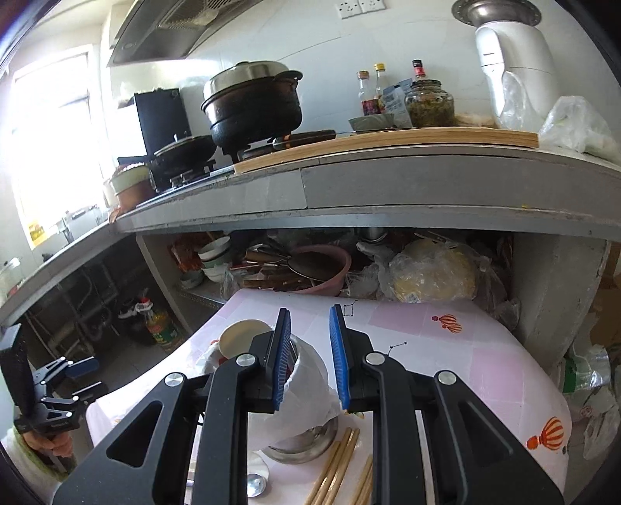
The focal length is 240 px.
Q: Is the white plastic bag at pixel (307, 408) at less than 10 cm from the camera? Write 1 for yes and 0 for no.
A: 0
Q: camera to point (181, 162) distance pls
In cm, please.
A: 76.3 cm
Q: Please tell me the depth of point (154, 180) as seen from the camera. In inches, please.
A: 35.6 in
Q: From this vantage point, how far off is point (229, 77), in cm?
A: 45.5 cm
